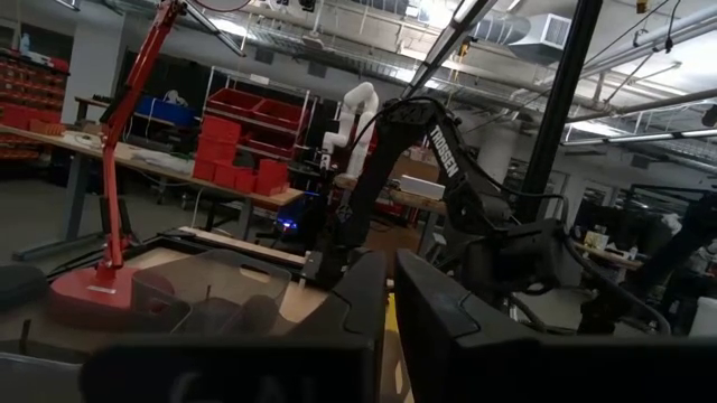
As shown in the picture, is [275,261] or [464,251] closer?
[464,251]

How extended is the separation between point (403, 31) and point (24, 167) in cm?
439.6

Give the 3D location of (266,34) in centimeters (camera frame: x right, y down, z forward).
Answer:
(-125.0, -223.7, 472.4)

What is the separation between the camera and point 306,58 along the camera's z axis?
487.2cm

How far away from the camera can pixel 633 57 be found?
10.671 ft

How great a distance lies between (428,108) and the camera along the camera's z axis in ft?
1.920

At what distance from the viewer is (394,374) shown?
1.649 ft

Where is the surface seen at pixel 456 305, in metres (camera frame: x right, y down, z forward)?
(0.018, 0.020, 0.070)

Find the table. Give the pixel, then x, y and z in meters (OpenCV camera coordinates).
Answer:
(391,364), at (0.043, 0.231, 0.523)

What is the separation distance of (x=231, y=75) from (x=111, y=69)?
1512 millimetres

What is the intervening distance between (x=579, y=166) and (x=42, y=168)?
21.222ft

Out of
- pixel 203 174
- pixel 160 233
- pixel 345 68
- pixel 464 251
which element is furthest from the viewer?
pixel 345 68

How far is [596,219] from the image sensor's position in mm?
4328

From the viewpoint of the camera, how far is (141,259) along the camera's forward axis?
674 millimetres

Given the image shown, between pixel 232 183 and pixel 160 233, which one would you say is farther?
pixel 232 183

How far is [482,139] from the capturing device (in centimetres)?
486.5

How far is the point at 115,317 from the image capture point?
18.07 inches

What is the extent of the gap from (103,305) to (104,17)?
5.683 m
